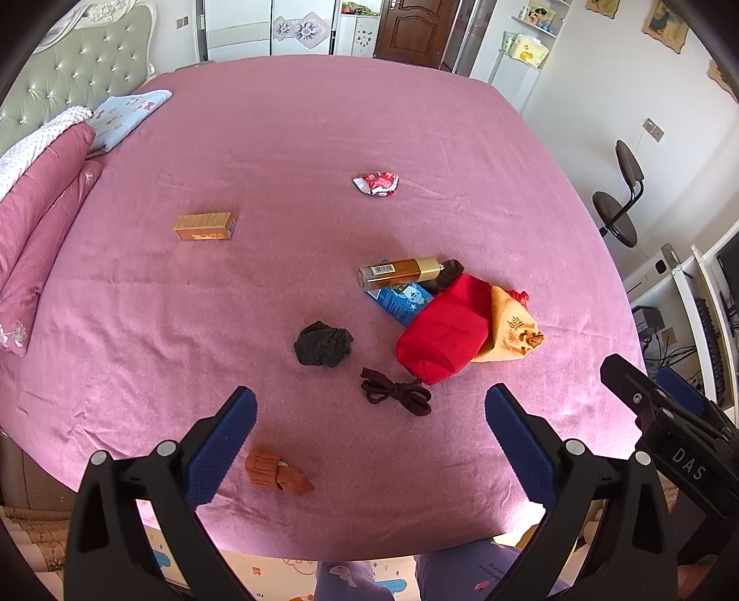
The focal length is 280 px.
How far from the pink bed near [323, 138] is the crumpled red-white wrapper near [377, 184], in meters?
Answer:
Close to 0.255 m.
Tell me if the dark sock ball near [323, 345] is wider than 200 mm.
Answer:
No
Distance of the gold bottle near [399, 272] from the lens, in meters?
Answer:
Somewhere near 0.386 m.
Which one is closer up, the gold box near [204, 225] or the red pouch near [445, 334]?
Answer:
The red pouch.
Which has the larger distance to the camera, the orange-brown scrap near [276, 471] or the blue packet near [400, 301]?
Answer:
The blue packet is the farther one.
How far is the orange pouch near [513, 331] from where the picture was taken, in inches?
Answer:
It's 16.3 in away.
